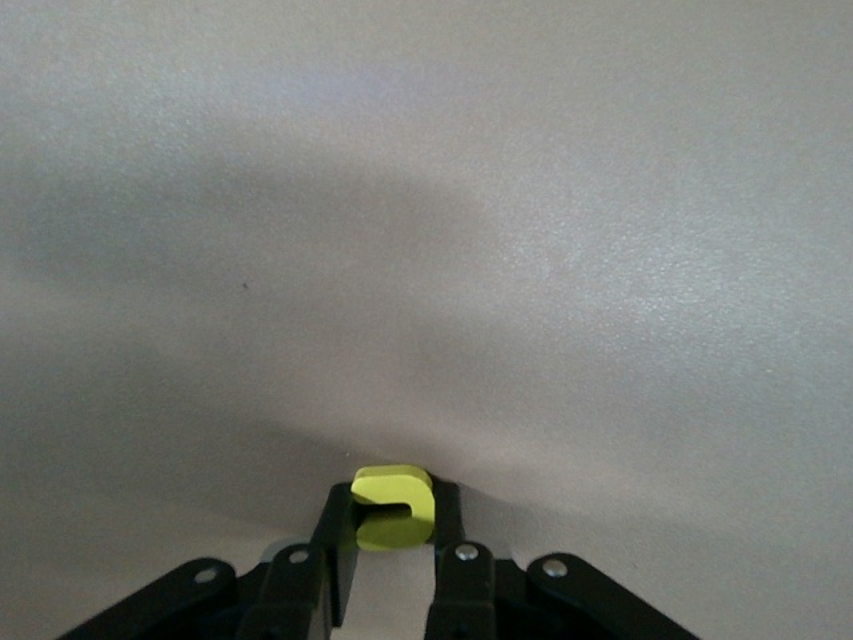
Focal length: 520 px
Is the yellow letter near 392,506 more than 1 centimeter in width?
Yes.
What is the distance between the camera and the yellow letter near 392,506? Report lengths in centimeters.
15.3
